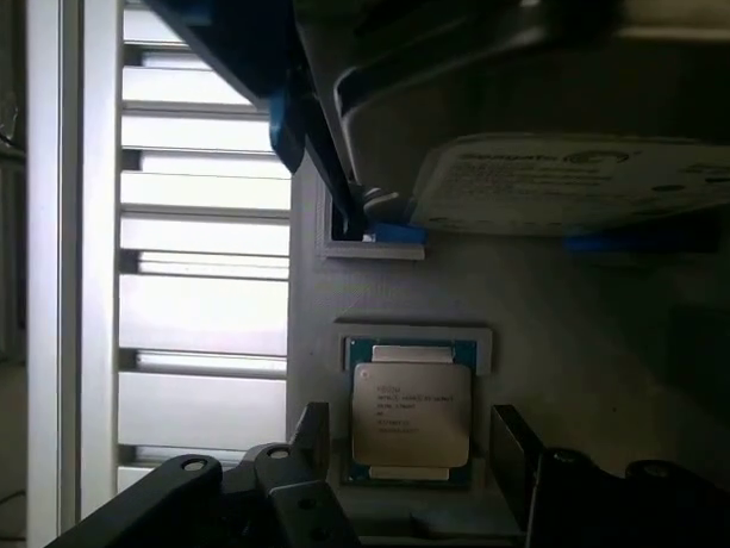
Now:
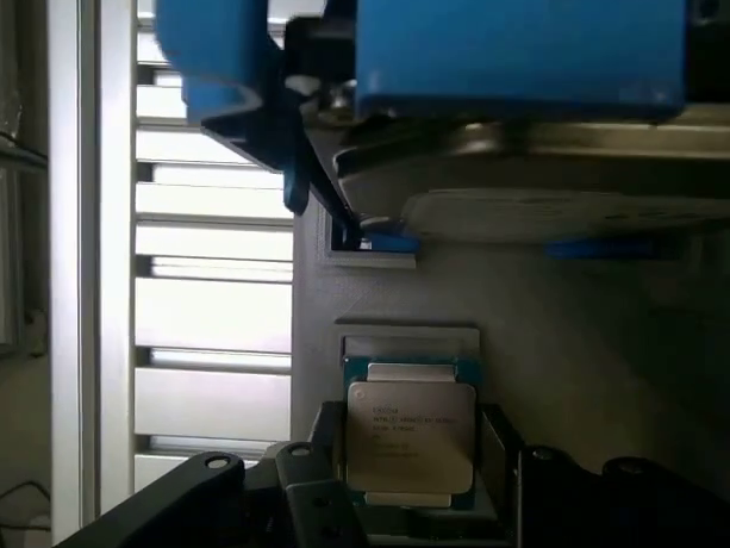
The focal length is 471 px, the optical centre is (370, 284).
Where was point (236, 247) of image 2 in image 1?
[228, 241]
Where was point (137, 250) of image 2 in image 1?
[122, 244]
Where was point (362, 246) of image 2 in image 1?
[365, 238]
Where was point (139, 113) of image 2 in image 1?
[125, 97]
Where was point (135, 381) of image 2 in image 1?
[118, 386]
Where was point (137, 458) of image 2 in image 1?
[121, 469]
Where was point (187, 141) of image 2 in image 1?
[176, 127]
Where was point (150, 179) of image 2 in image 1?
[137, 168]
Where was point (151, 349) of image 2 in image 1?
[138, 352]
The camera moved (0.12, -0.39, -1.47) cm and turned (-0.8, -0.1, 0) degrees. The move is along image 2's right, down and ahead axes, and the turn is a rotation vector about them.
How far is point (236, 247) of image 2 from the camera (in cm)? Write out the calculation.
In image 1: (228, 241)
Lens distortion: small
With the camera's turn undone = (228, 241) rotated by (0.8, 0.1, 0) degrees = (229, 234)
Disparity in y = 234 - 247 = -13 px
Pixels from centre = 234 - 284 = -50 px
Depth = (focal length * move down - pixels from centre * move ahead) / disparity = (471 * (-0.39) - (-50) * (-1.47)) / (-13) = (-183.69 - 73.5) / (-13) = -257.19 / (-13) = 19.8 cm
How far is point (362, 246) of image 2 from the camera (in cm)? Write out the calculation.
In image 1: (365, 238)
Lens distortion: small
With the camera's turn undone = (365, 238) rotated by (0.8, 0.1, 0) degrees = (366, 231)
Disparity in y = 231 - 246 = -15 px
Pixels from centre = 231 - 284 = -53 px
Depth = (focal length * move down - pixels from centre * move ahead) / disparity = (471 * (-0.39) - (-53) * (-1.47)) / (-15) = (-183.69 - 77.91) / (-15) = -261.6 / (-15) = 17.4 cm
